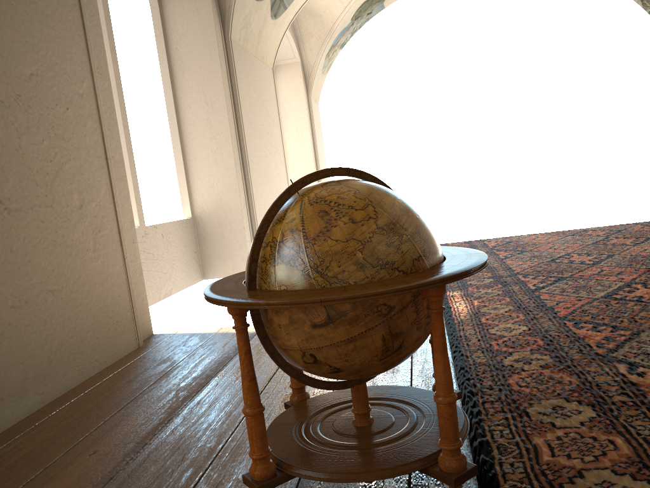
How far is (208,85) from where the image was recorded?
9.66 meters

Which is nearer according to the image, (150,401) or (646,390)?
(646,390)

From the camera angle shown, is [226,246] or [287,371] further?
[226,246]

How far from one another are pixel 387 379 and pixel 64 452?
208 centimetres

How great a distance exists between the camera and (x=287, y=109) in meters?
17.4

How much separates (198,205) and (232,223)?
2.29 ft

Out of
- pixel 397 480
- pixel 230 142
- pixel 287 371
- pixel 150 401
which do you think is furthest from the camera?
pixel 230 142

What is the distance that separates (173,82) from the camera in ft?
32.0

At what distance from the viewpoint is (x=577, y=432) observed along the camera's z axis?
9.00ft

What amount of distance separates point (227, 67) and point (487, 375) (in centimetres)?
794

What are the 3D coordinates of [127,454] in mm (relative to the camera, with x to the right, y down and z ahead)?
(-1130, 1138, 3225)

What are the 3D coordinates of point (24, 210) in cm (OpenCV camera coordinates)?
(-229, -34, 429)

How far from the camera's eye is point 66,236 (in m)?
4.77

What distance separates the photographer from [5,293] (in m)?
4.01

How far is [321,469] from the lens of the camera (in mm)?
2273

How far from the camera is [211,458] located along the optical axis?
3.03 meters

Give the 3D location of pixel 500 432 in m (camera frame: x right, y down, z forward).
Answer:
(0.89, 0.89, 2.85)

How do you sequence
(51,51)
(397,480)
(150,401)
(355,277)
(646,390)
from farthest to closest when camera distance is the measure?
(51,51), (150,401), (646,390), (397,480), (355,277)

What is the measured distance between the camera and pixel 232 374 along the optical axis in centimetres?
444

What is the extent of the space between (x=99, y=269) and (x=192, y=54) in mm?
5690

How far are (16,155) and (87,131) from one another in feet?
3.50

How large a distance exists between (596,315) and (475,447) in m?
2.50

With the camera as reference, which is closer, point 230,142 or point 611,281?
point 611,281
